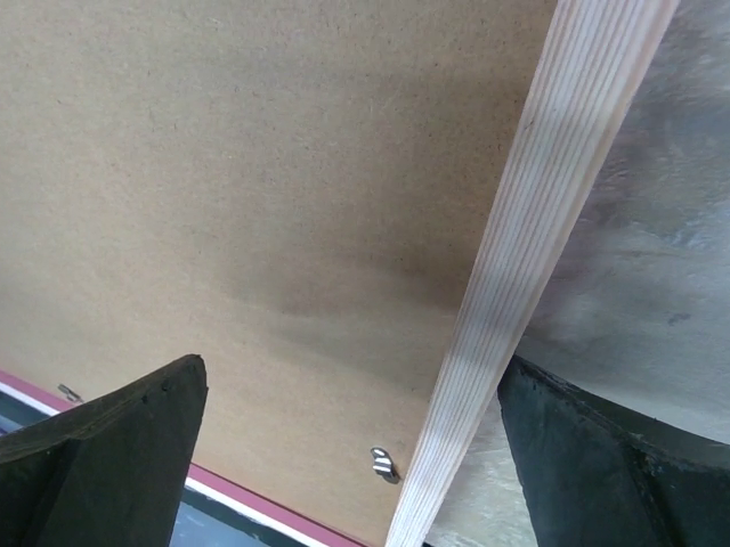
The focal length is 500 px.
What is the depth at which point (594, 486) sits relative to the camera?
8.8 cm

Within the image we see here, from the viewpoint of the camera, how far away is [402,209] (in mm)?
126

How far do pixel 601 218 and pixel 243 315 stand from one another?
123 millimetres

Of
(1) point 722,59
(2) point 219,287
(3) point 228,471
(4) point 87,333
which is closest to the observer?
(1) point 722,59

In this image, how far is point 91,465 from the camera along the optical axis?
0.267ft

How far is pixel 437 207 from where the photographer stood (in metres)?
0.122

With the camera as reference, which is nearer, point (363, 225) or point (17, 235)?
point (363, 225)

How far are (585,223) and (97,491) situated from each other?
0.113 metres

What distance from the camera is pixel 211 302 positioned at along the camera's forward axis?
18.4cm

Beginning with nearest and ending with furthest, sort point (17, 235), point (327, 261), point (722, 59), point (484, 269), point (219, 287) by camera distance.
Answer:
point (722, 59) < point (484, 269) < point (327, 261) < point (219, 287) < point (17, 235)

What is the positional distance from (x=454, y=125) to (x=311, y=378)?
0.116m

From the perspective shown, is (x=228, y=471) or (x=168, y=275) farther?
(x=228, y=471)

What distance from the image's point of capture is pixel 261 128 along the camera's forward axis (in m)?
0.127

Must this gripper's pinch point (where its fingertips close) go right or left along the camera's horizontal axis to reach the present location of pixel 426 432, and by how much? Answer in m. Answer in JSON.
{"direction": "right", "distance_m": 0.025}

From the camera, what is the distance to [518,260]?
114mm

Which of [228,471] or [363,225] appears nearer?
[363,225]

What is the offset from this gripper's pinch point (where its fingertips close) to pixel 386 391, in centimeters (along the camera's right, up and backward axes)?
(1.2, -1.4, -2.8)

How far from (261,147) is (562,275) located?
84 millimetres

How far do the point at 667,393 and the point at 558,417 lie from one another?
0.052 m

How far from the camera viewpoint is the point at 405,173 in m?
0.120

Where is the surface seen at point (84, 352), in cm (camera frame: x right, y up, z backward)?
(-14.9, -4.2, -25.8)

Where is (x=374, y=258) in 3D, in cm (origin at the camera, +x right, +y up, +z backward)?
(0.3, 0.4, -13.9)

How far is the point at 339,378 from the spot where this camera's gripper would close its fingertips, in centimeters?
3.6

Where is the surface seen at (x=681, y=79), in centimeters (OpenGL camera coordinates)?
(5.7, 3.5, -9.0)

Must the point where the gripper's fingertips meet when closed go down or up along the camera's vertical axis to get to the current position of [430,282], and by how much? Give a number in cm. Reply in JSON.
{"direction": "up", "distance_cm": 2.6}

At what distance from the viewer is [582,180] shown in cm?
9.8
